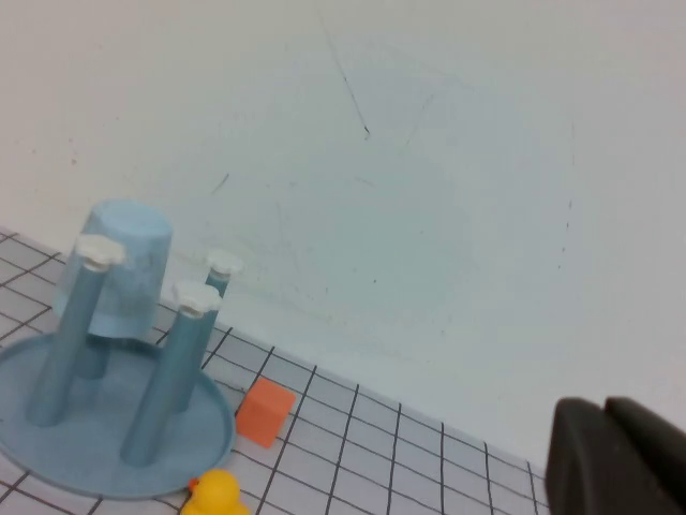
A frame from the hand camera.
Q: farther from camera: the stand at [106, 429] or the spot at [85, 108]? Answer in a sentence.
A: Comparing how far the stand at [106, 429] and the spot at [85, 108] are from the camera, the farther is the spot at [85, 108].
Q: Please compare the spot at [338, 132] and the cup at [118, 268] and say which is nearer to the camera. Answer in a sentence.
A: Of the cup at [118, 268] and the spot at [338, 132], the one nearer the lens is the cup at [118, 268].
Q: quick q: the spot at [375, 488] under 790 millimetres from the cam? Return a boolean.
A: true
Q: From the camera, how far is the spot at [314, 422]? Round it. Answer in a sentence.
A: Measured from the camera, the spot at [314, 422] is 52 centimetres away.
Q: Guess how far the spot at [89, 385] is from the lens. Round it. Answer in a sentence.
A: The spot at [89, 385] sits 45 centimetres from the camera.
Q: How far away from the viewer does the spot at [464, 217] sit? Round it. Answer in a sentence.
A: The range from the camera to the spot at [464, 217] is 53 centimetres.
